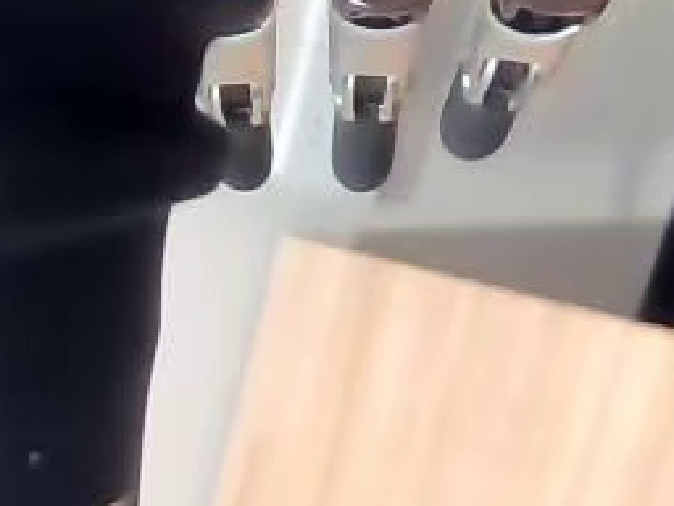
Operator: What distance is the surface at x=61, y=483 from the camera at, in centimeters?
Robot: 5.7 centimeters
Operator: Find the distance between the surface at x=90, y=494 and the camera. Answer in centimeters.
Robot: 5.9 centimeters
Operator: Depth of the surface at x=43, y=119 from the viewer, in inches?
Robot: 2.0 inches
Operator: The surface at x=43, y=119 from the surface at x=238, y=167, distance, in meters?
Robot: 0.189 meters
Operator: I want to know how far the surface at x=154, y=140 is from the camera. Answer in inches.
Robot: 2.3 inches
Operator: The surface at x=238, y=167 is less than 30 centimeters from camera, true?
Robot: Yes
